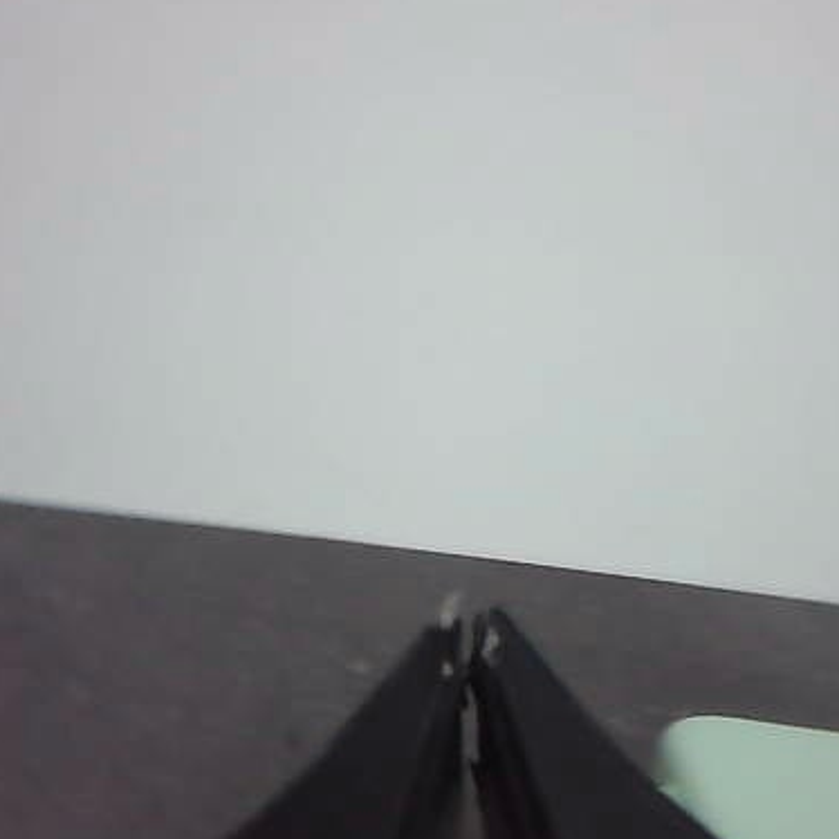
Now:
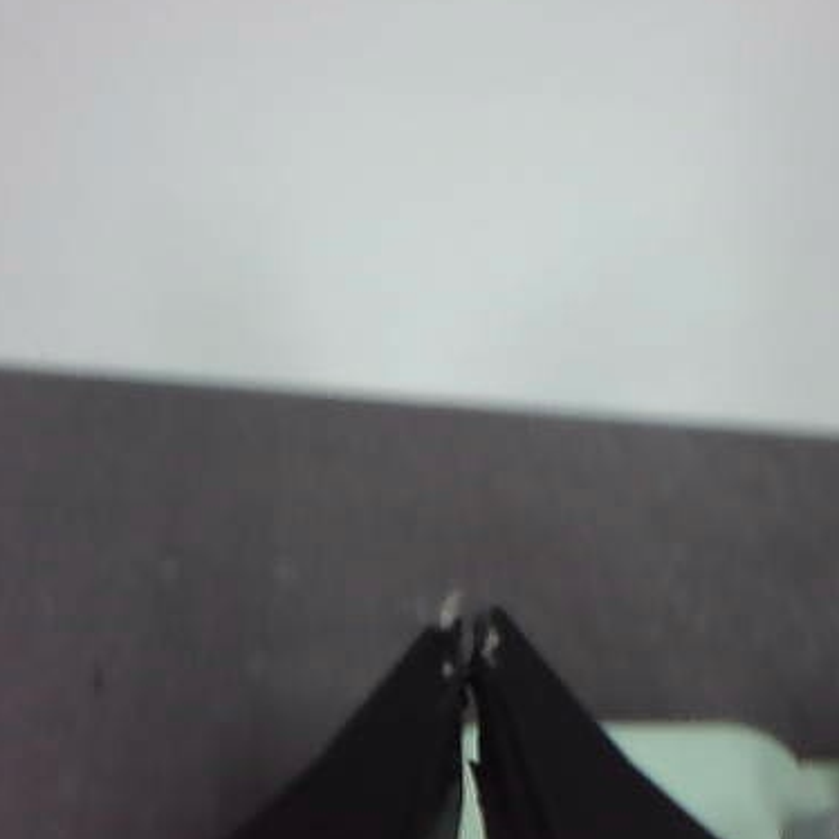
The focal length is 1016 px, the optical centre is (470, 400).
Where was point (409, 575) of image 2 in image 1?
[599, 693]
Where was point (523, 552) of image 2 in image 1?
[719, 689]
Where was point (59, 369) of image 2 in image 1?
[253, 528]
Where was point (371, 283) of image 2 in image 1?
[546, 445]
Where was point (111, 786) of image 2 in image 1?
hidden
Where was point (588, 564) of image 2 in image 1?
[793, 704]
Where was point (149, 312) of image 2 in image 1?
[340, 472]
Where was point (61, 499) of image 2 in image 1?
[254, 610]
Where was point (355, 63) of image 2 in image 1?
[535, 236]
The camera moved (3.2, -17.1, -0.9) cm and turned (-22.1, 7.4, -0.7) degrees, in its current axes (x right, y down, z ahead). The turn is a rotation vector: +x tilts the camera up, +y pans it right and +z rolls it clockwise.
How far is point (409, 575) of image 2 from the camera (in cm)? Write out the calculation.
Match in image 1: (599, 693)
Lens distortion: small
With the camera's turn undone = (599, 693) rotated by (22.1, -7.4, 0.7) degrees = (462, 292)
Disparity in y = 292 - 575 = -283 px
Pixels from centre = 292 - 400 = -108 px
Depth = (focal length × move down - pixels from centre × move ahead) / disparity = (1016 × (-17.1) - (-108) × (-0.9)) / (-283) = (-17373.6 - 97.2) / (-283) = -17470.8 / (-283) = 61.7 cm
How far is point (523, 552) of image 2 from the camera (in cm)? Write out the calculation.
Match in image 1: (719, 689)
Lens distortion: small
With the camera's turn undone = (719, 689) rotated by (22.1, -7.4, 0.7) degrees = (575, 289)
Disparity in y = 289 - 552 = -263 px
Pixels from centre = 289 - 400 = -111 px
Depth = (focal length × move down - pixels from centre × move ahead) / disparity = (1016 × (-17.1) - (-111) × (-0.9)) / (-263) = (-17373.6 - 99.9) / (-263) = -17473.5 / (-263) = 66.4 cm
